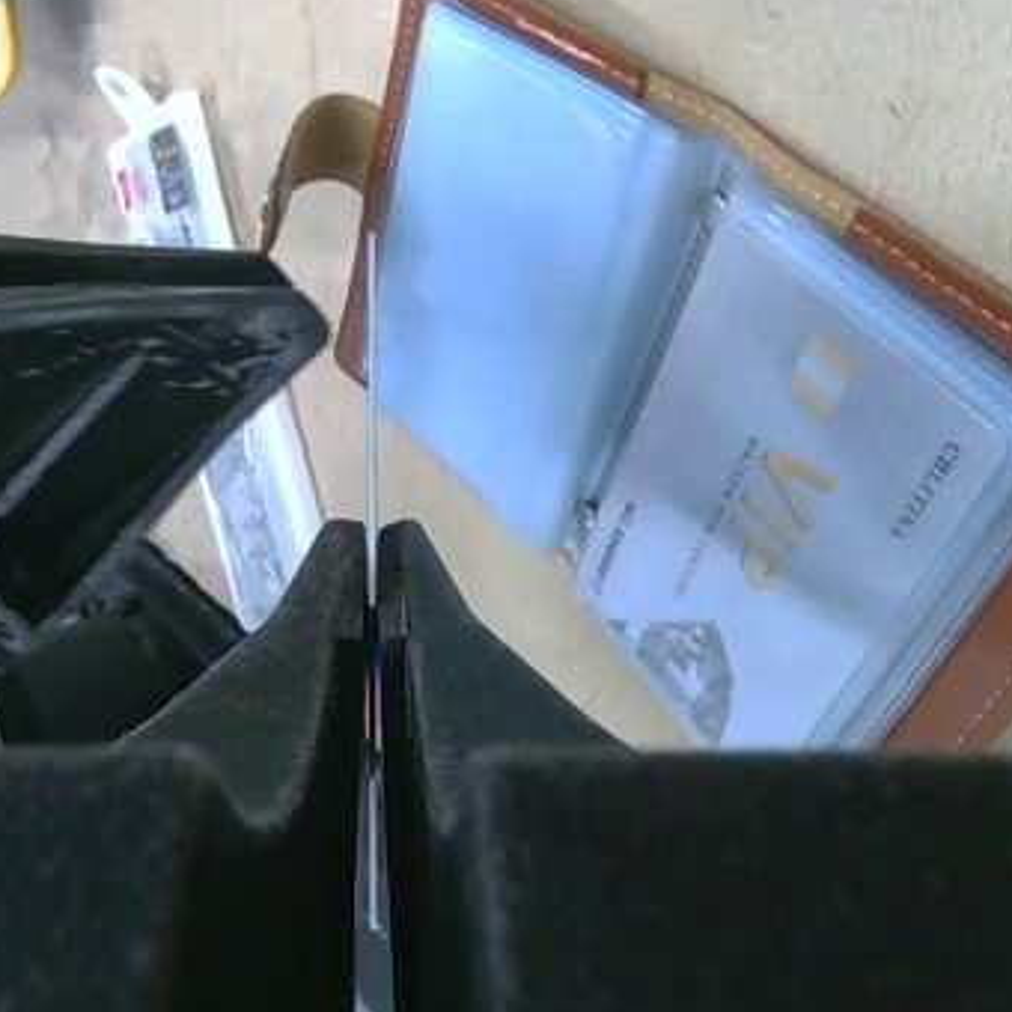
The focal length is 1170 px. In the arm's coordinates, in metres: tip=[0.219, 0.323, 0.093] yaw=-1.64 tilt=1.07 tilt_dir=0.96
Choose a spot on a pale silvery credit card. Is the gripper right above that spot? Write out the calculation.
Pale silvery credit card: at (796, 480)
Spot straight below the gripper: (744, 424)
Gap right in the picture ≈ 0.010 m
Gap up in the picture ≈ -0.005 m
Picture right, in the arm's axes = (cos(yaw), sin(yaw)) = (cos(-1.64), sin(-1.64)) = (-0.069, -0.998)
Picture up, in the arm's axes = (-sin(yaw), cos(yaw)) = (0.998, -0.069)
Move = gap right · picture right + gap up · picture up = 0.010 · (-0.069, -0.998) + (-0.005) · (0.998, -0.069) = (-0.006, -0.010) m
Target = tip + move = (0.219, 0.323) + (-0.006, -0.010) = (0.213, 0.313) m
Length of the move = √((-0.006)² + (-0.010)²) = 0.012 m
Lined up (within 0.02 m)? 0.012 < 0.02, so yes
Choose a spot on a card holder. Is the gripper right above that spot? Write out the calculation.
Card holder: at (552, 183)
Spot straight below the gripper: (744, 424)
Gap right in the picture ≈ -0.047 m
Gap up in the picture ≈ 0.029 m
Picture right, in the arm's axes = (cos(yaw), sin(yaw)) = (cos(-1.64), sin(-1.64)) = (-0.069, -0.998)
Picture up, in the arm's axes = (-sin(yaw), cos(yaw)) = (0.998, -0.069)
Move = gap right · picture right + gap up · picture up = -0.047 · (-0.069, -0.998) + 0.029 · (0.998, -0.069) = (0.032, 0.045) m
Target = tip + move = (0.219, 0.323) + (0.032, 0.045) = (0.251, 0.368) m
Length of the move = √(0.032² + 0.045²) = 0.055 m
Lined up (within 0.02 m)? 0.055 ≥ 0.02, so no
